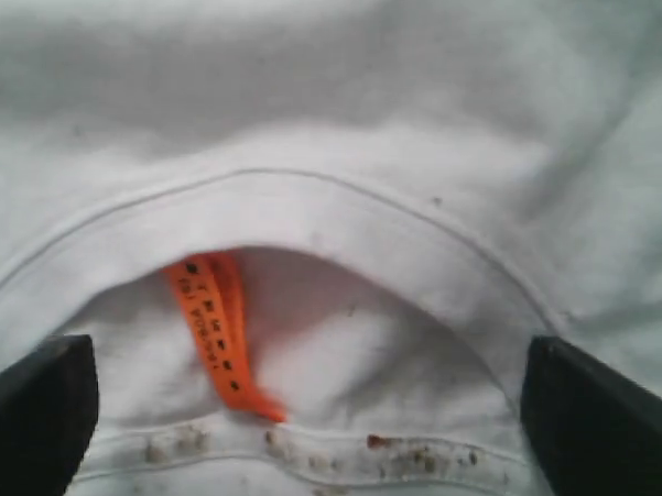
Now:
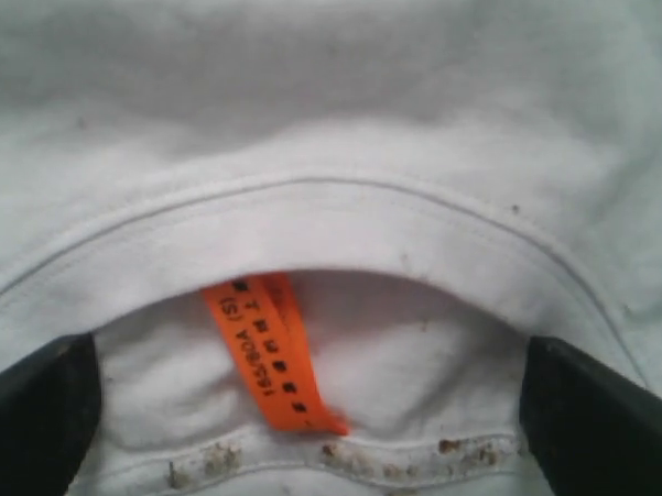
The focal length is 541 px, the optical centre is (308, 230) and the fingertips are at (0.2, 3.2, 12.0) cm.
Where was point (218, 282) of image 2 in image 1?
[176, 261]
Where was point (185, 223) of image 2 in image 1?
[154, 212]
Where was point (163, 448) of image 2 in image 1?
[143, 422]
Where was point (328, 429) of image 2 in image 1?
[263, 412]
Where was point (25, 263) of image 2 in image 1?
[34, 246]
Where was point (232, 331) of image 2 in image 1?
[188, 308]
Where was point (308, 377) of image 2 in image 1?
[242, 356]
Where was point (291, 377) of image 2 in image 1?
[229, 355]
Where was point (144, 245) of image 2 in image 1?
[121, 231]
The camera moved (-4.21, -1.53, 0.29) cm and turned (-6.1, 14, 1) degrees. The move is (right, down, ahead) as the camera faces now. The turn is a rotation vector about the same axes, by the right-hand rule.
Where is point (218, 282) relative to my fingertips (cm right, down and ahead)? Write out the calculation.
Same point in image 1: (176, 261)
Lens distortion: small
With the camera's turn undone = (176, 261) rotated by (6.1, -14, -1) degrees = (24, 207)
Shift in x = 24 − 218 = -194 px
Pixels from centre = 24 − 308 = -284 px
Depth = (focal length × move right − pixels from centre × move ahead) ÷ shift = (541 × (-4.21) − (-284) × 0.29) ÷ (-194) = (-2277.61 − (-82.36)) ÷ (-194) = -2195.25 ÷ (-194) = 11.3 cm
Right of the camera = (x − centre x) × depth ÷ focal length = (218 − 308) × 11.3 ÷ 541 = -1.9 cm
Down from the camera = (y − centre y) × depth ÷ focal length = (282 − 230) × 11.3 ÷ 541 = 1.1 cm
From the fingertips = (right, down, depth) − fingertips = (-1.9, 1.1, 11.3) − (0.2, 3.2, 12.0) = (-2.1, -2.1, -0.7) cm
Would closing now pinch that exact spot? no
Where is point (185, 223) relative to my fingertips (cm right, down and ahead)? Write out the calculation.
Same point in image 1: (154, 212)
Lens distortion: small
With the camera's turn undone = (154, 212) rotated by (6.1, -14, -1) degrees = (-6, 153)
Shift in x = -6 − 185 = -191 px
Pixels from centre = -6 − 308 = -314 px
Depth = (focal length × move right − pixels from centre × move ahead) ÷ shift = (541 × (-4.21) − (-314) × 0.29) ÷ (-191) = (-2277.61 − (-91.06)) ÷ (-191) = -2186.55 ÷ (-191) = 11.4 cm
Right of the camera = (x − centre x) × depth ÷ focal length = (185 − 308) × 11.4 ÷ 541 = -2.6 cm
Down from the camera = (y − centre y) × depth ÷ focal length = (223 − 230) × 11.4 ÷ 541 = -0.1 cm
From the fingertips = (right, down, depth) − fingertips = (-2.6, -0.1, 11.4) − (0.2, 3.2, 12.0) = (-2.8, -3.3, -0.6) cm
Would closing now pinch that exact spot? no
